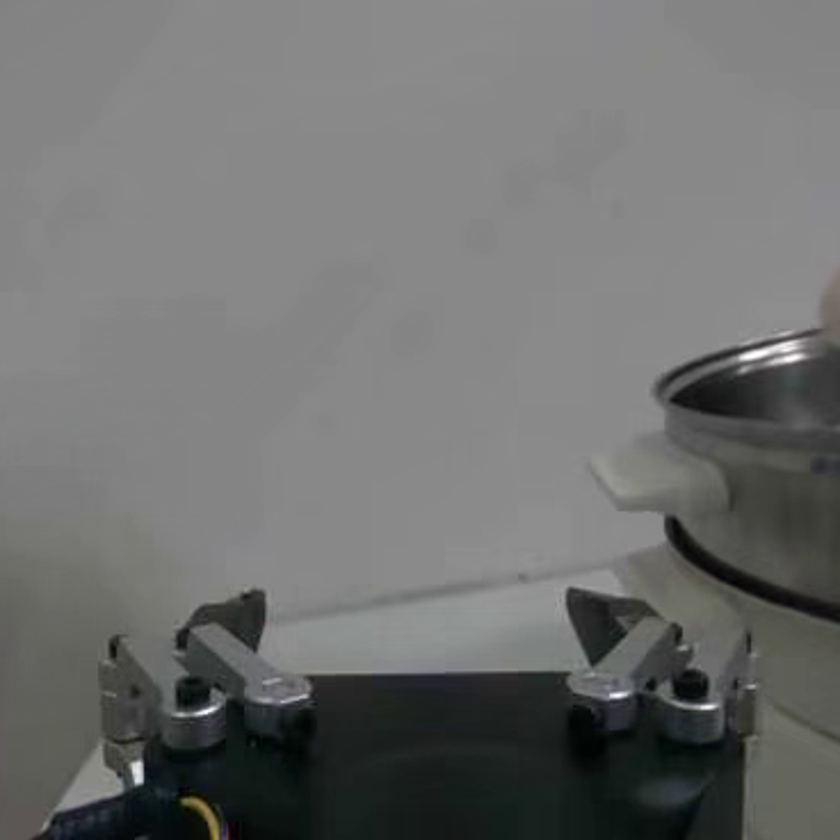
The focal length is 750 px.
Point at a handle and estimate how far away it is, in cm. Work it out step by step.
Pixel: (658, 480)
Endpoints: (594, 473), (720, 473)
Apparent size = 720 - 594 = 126 px
Actual size ~ 5.8 cm
Depth = focal length * actual size / apparent size = 750 * 5.8 / 126 = 34.5 cm
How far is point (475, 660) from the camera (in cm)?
59.1
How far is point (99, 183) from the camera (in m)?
0.675
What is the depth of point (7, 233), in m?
0.686
